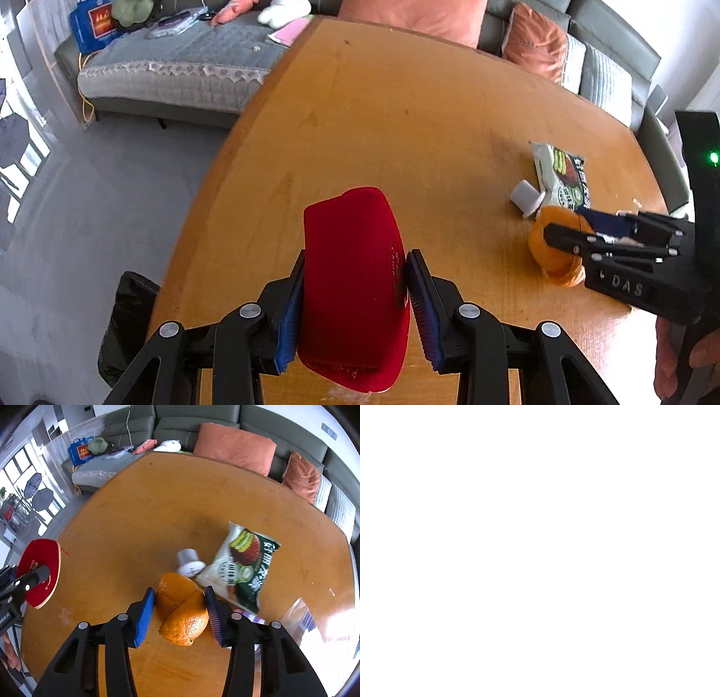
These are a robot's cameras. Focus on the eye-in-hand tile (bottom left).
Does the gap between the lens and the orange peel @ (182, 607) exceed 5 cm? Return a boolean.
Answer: true
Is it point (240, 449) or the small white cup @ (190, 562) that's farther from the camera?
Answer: point (240, 449)
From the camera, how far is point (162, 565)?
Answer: 17.7 cm
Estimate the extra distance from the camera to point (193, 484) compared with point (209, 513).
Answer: 3.6 cm
